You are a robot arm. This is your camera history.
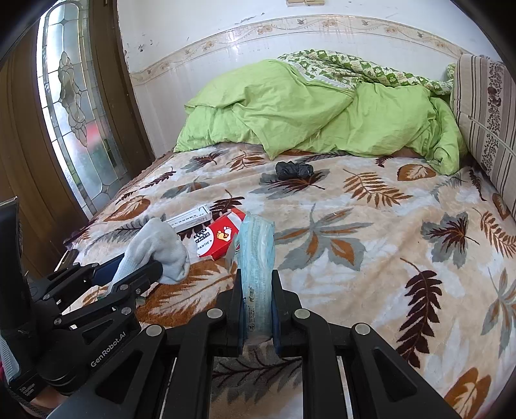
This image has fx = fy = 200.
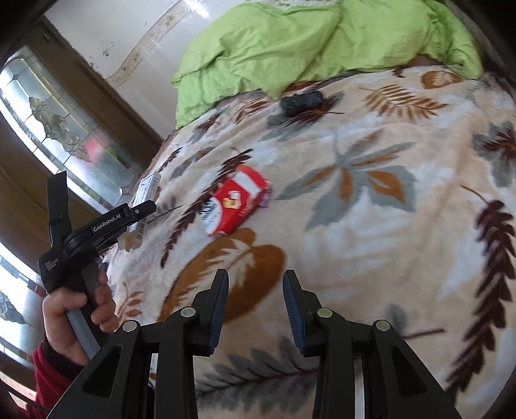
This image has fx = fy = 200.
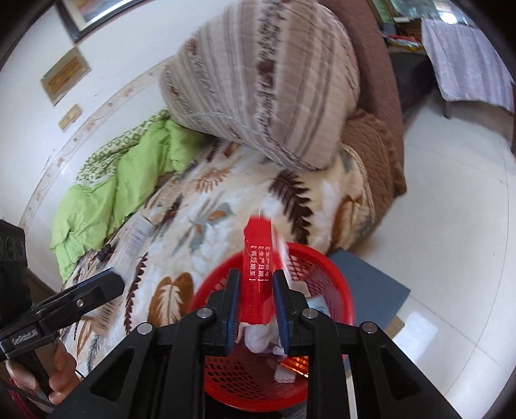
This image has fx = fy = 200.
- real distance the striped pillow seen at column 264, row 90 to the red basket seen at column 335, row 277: 9.9in.
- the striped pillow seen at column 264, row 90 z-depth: 9.0in.
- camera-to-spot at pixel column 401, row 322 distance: 12.2in.
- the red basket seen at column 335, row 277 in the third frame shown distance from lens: 7.4in.
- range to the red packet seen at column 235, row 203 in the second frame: 8.7in.
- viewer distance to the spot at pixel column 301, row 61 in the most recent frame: 7.1in.
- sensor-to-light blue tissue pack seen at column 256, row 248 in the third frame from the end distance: 4.3in.
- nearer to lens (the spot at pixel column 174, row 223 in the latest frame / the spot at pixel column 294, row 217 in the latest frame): The spot at pixel column 294, row 217 in the latest frame.
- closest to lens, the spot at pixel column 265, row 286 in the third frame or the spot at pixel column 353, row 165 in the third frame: The spot at pixel column 265, row 286 in the third frame.
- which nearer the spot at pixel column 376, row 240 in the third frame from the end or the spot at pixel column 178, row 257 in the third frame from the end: The spot at pixel column 178, row 257 in the third frame from the end.
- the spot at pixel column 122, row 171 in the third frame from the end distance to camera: 36.0in.
